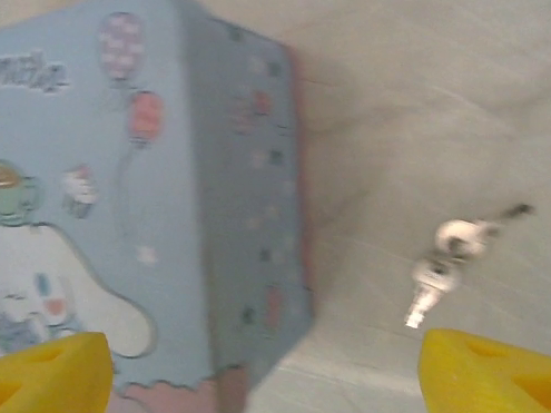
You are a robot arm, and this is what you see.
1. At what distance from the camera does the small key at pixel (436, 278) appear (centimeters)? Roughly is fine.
approximately 16 centimeters
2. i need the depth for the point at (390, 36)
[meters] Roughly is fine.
approximately 0.15 meters
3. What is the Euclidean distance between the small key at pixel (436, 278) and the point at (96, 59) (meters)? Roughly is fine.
approximately 0.13 meters
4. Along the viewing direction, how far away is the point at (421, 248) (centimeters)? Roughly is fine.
approximately 16 centimeters
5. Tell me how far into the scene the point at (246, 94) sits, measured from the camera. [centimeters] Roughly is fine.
approximately 13 centimeters
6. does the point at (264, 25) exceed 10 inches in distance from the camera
no
